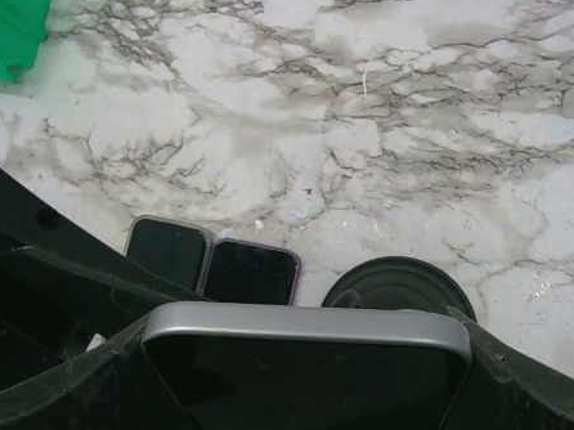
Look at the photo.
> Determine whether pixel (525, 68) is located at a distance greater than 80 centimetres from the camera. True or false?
False.
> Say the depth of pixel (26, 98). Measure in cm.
50.2 centimetres.
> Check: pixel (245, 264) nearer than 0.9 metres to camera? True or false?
True.
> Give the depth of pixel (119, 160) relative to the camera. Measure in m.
0.452 metres.
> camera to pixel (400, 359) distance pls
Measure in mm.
105 millimetres.
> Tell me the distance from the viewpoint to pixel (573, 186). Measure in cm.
32.7 centimetres.
